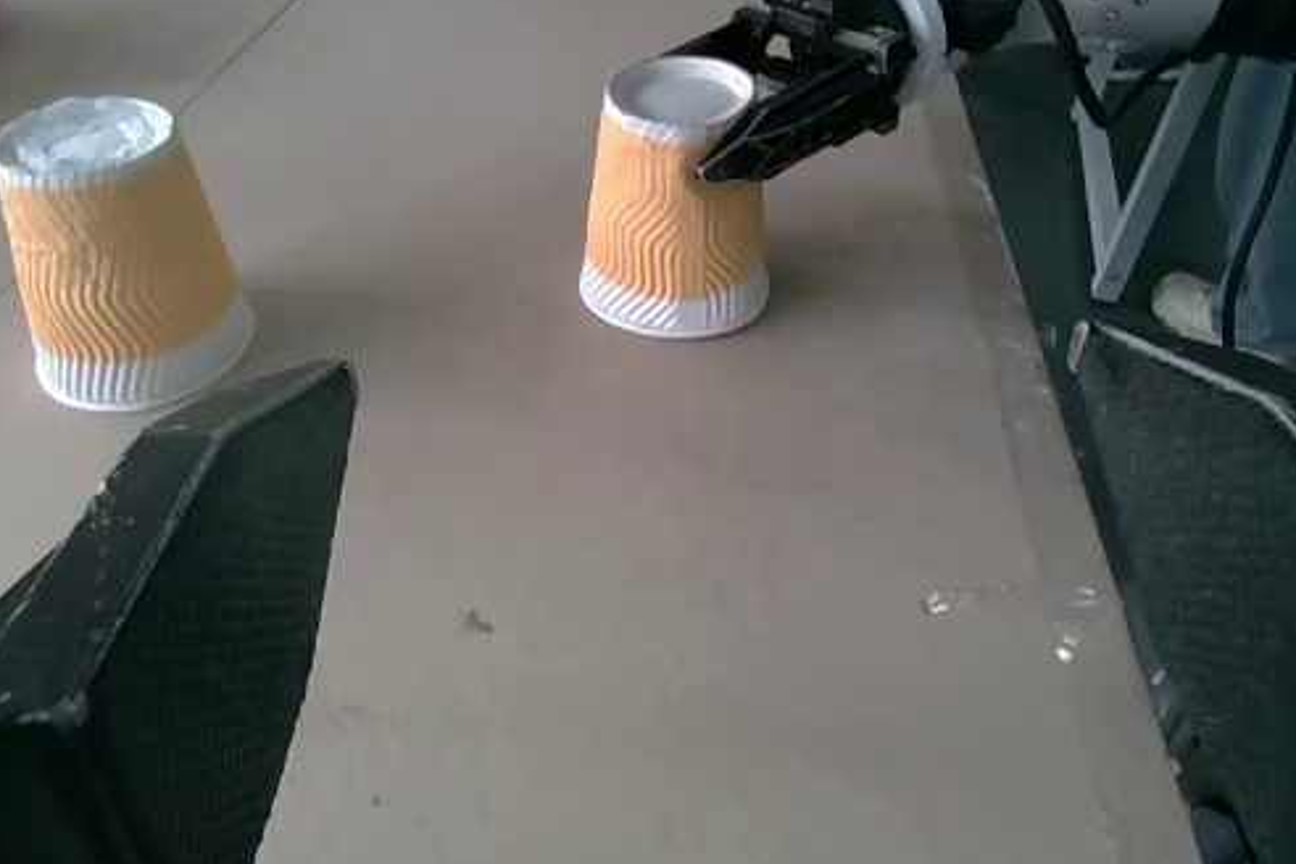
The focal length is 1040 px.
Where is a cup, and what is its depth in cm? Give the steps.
Position in the image: (138, 314)
Edges: (19, 288), (212, 217)
Apparent size = √((212 − 19)² + (288 − 217)²) = 206 px
Physical size ≈ 6.2 cm
Depth = focal length × physical size ÷ apparent size = 1040 × 6.2 ÷ 206 = 31.3 cm
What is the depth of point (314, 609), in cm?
8.8
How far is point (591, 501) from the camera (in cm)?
31.7
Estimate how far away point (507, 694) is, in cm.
26.2
